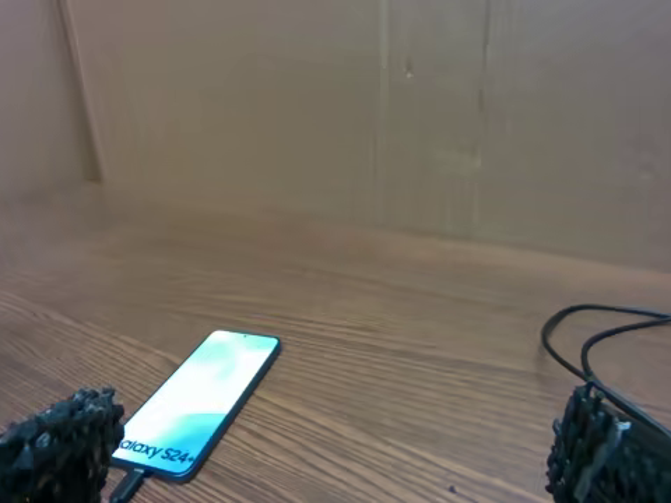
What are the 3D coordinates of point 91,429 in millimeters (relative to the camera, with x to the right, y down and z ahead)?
(-46, 34, 86)

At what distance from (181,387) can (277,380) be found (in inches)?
3.15

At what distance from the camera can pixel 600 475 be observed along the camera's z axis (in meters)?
0.081

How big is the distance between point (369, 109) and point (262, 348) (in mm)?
391

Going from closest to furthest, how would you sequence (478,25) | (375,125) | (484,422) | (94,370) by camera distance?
(484,422) → (94,370) → (478,25) → (375,125)

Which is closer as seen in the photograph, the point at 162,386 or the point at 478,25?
the point at 162,386

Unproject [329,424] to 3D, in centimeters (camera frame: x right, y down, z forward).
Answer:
(-0.5, 13.1, 34.5)

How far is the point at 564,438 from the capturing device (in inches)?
3.69

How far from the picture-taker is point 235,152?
803mm

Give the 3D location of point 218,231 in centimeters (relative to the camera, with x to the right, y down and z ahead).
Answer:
(-18.5, -3.2, 72.4)

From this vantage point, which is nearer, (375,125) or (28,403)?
(28,403)

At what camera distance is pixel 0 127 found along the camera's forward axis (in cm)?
91.3

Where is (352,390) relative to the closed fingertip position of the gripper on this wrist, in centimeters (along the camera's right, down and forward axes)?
(1.3, 8.1, 28.2)

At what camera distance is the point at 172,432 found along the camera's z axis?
13.19 inches

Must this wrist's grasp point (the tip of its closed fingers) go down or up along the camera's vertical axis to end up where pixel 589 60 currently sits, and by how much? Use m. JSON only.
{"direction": "up", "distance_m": 0.247}

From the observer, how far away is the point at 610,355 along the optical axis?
396mm

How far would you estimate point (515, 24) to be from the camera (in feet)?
1.708

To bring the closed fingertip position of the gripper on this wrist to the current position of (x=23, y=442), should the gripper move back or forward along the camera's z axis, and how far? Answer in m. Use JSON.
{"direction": "back", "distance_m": 0.026}

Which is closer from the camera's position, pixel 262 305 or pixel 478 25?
pixel 262 305

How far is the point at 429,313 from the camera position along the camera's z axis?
47.4 cm

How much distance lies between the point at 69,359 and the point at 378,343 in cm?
29.7

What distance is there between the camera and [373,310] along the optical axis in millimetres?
486

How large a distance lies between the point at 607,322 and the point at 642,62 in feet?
0.917

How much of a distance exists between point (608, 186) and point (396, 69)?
306mm

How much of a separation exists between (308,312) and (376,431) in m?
0.180

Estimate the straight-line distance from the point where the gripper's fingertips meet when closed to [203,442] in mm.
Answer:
268

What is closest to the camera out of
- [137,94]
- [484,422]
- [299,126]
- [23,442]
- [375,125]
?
[23,442]
